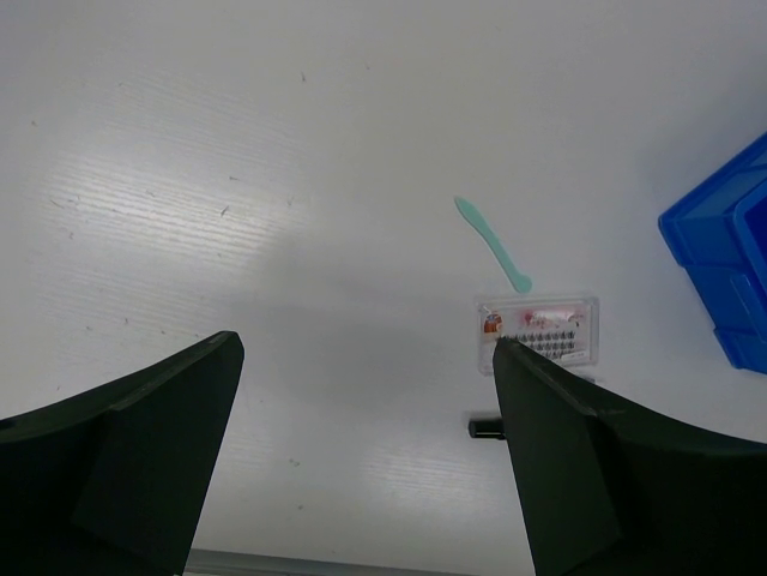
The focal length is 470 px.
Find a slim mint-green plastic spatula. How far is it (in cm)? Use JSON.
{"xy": [523, 285], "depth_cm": 42.3}
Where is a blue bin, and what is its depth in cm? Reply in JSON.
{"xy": [714, 228], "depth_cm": 39.6}
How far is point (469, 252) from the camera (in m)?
0.41
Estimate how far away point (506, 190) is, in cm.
41.2
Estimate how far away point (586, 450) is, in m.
0.09
